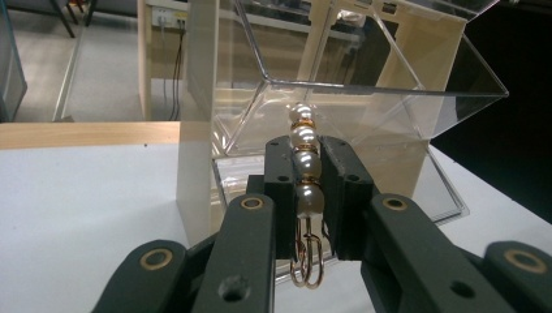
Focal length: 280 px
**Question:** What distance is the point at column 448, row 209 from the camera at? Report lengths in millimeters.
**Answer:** 289

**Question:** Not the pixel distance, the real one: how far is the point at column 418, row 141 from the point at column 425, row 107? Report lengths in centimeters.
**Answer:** 11.0

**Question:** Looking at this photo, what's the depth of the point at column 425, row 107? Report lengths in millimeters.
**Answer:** 217

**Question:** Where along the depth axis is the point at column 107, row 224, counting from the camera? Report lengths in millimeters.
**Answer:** 281

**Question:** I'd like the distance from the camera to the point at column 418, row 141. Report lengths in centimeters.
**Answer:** 31.5

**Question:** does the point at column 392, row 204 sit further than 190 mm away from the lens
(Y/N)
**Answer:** N.

